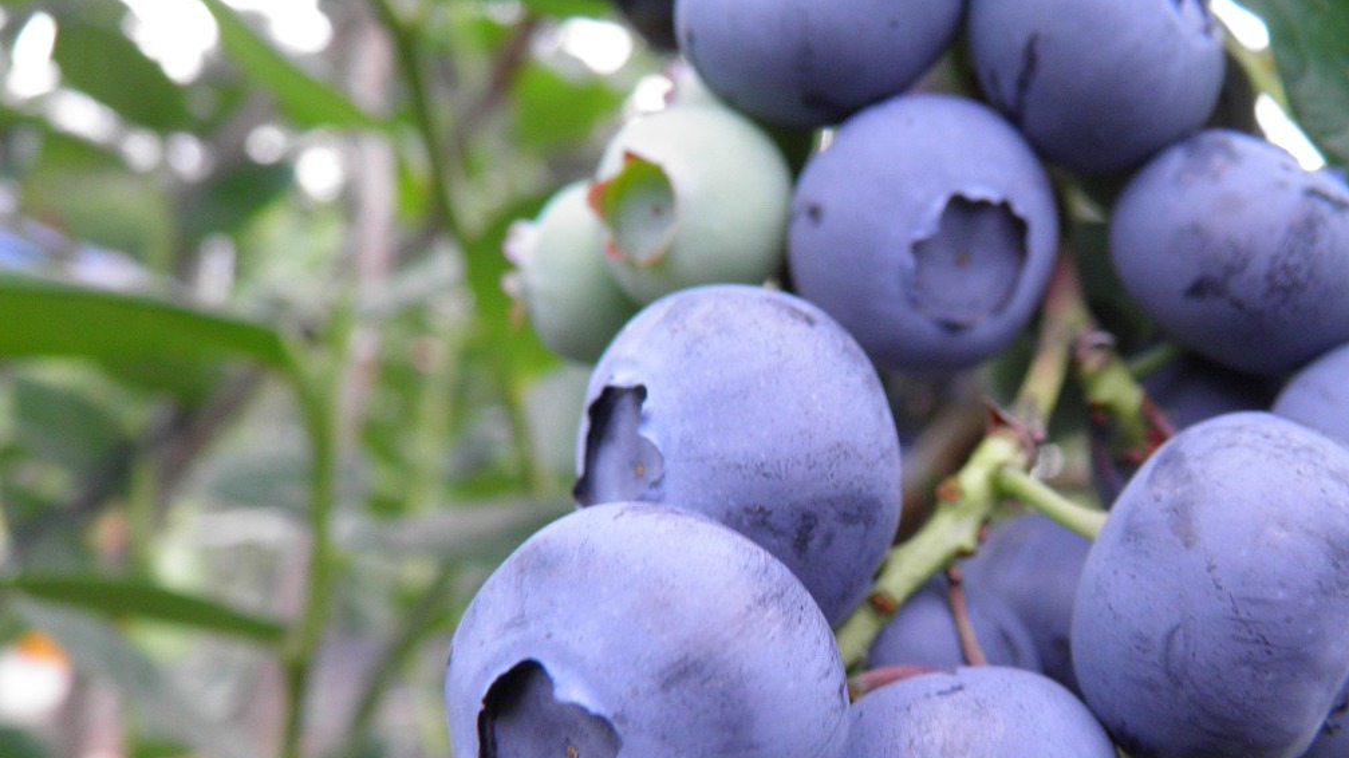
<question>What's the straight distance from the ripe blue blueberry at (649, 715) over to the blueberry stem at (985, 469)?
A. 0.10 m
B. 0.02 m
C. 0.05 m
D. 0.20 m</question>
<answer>B. 0.02 m</answer>
